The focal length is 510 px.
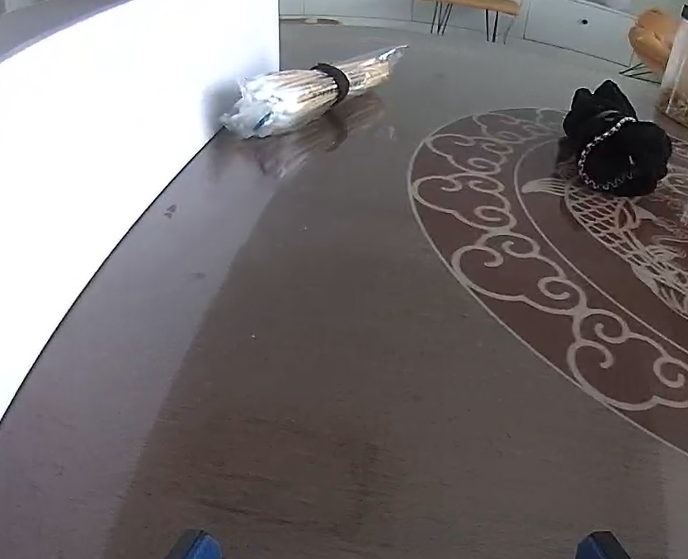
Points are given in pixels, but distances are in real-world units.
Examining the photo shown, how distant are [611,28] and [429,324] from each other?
2.876 m

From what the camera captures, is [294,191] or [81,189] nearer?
[81,189]

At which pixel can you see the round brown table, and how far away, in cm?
[365,365], 15.9 cm

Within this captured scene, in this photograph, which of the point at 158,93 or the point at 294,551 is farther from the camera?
the point at 158,93

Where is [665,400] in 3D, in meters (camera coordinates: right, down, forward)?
(0.111, 0.037, 0.147)

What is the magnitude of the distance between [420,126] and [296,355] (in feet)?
0.648

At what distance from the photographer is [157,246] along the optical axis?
21.1 cm

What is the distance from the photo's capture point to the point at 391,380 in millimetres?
154

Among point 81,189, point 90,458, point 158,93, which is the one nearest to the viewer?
point 90,458

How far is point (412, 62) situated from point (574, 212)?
25.5 cm

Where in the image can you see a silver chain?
[587, 161]

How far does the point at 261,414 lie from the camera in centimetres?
14.5

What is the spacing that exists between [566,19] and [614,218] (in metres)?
2.707

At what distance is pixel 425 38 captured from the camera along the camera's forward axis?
1.684 ft

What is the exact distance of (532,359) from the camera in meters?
0.161

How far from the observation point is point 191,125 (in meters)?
0.264

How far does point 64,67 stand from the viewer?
0.152 m

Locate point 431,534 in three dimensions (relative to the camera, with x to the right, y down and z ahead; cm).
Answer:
(2.2, 6.4, 11.5)

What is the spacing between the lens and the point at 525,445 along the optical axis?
0.443ft
